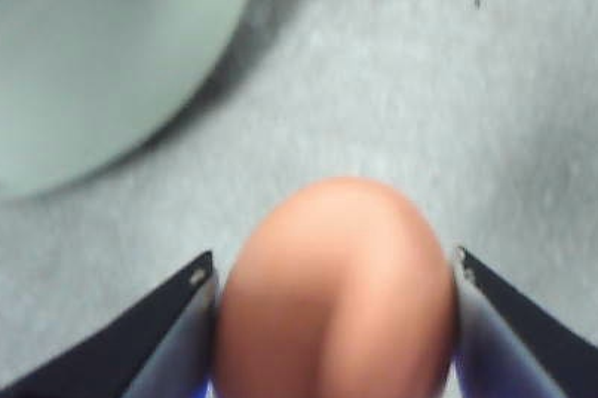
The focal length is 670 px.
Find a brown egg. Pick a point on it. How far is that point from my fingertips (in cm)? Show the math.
Where the fingertips would meet: pixel (333, 268), depth ≈ 13.4 cm
Brown egg: pixel (337, 320), depth ≈ 10.1 cm
Forward = object depth − fingertip depth = 10.1 − 13.4 = -3.3 cm
Right of the fingertips ≈ 0.1 cm
Down from the fingertips ≈ 0.1 cm
Total distance = √(forward² + right² + down²) = √((-3.3)² + 0.1² + 0.1²) = 3.3 cm
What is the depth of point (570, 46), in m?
0.29
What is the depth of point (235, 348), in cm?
10.6
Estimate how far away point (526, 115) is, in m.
0.28
